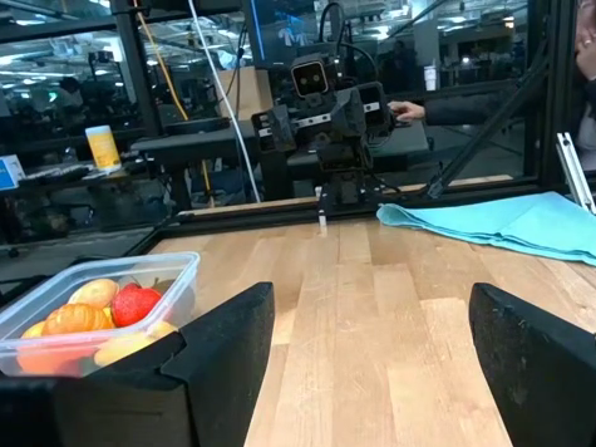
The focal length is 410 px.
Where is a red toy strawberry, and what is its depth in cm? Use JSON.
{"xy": [134, 301], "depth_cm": 39.5}
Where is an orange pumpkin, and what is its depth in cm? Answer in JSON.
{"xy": [78, 318], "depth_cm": 36.8}
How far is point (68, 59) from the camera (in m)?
3.327
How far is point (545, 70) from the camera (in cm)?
65.1
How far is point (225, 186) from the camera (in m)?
2.548
